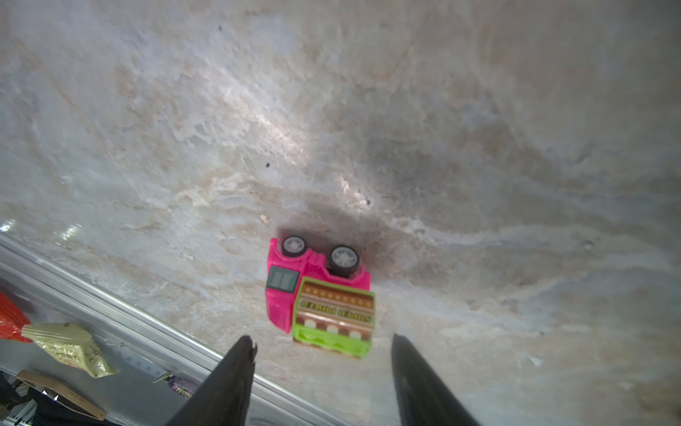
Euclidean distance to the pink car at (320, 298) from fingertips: 21 millimetres
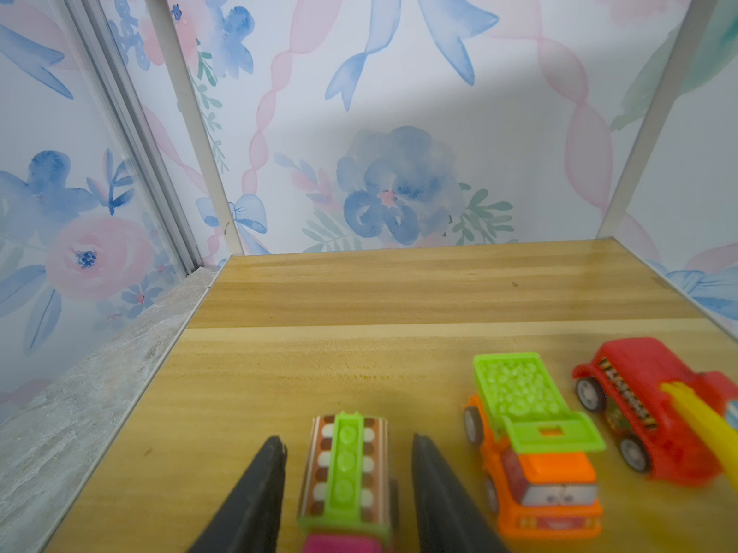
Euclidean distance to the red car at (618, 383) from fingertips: 104 millimetres
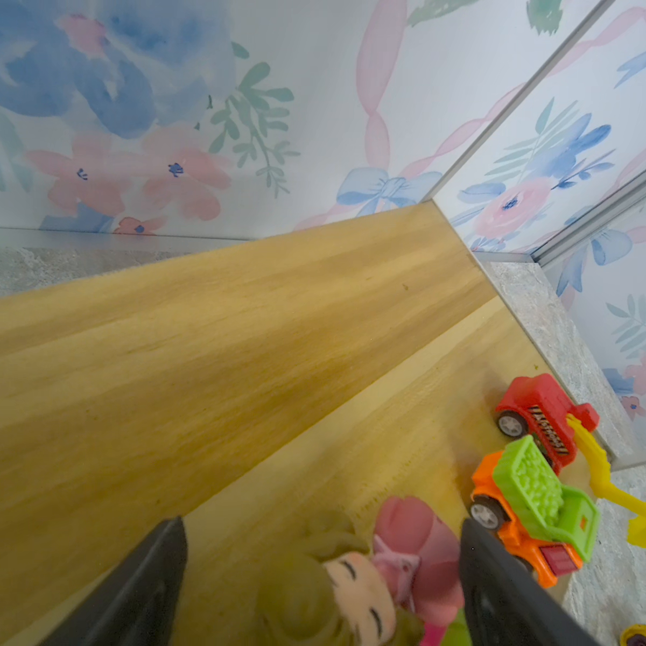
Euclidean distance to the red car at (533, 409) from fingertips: 134 millimetres
